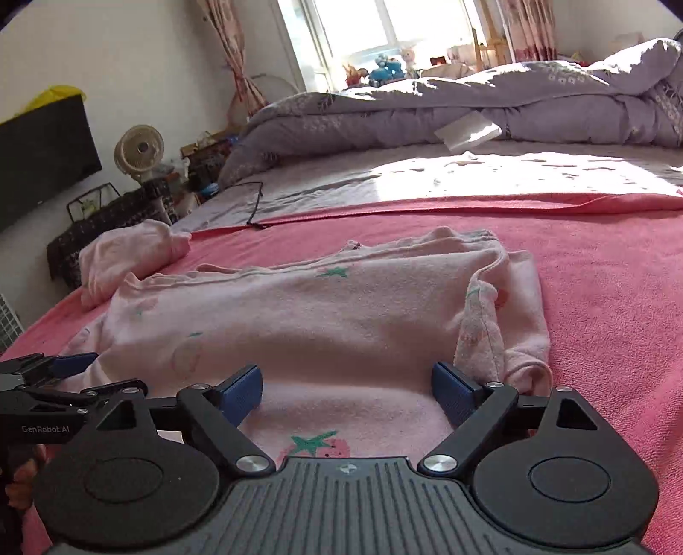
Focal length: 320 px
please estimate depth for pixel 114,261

43.7cm

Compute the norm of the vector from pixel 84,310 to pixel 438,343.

52.7cm

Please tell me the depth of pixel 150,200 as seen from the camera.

139.1cm

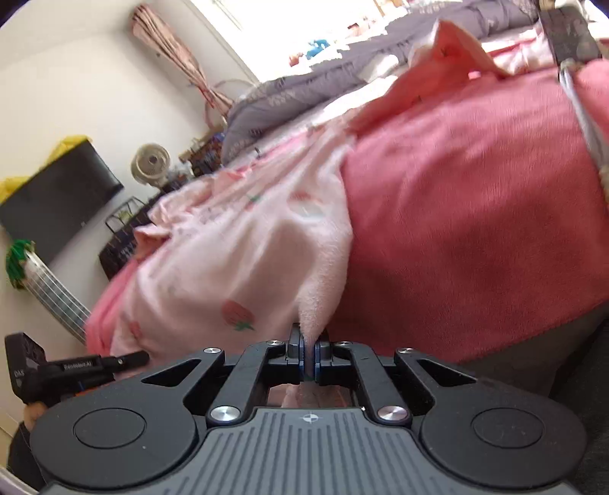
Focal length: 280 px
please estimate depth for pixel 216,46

206.7cm

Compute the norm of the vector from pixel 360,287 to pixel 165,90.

310.9cm

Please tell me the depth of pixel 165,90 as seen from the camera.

223.3cm

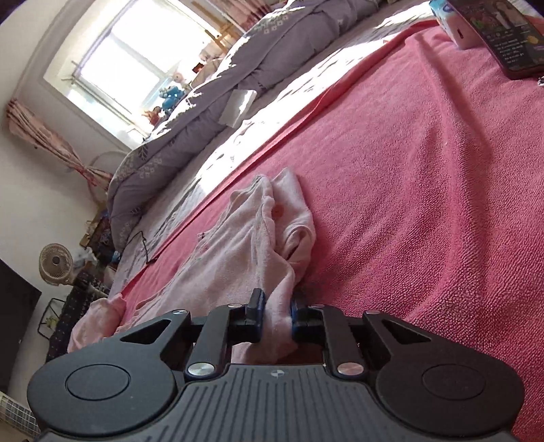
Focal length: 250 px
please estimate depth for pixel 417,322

9.6cm

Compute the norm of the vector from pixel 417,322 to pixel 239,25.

228.0cm

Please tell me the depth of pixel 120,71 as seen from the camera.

214.9cm

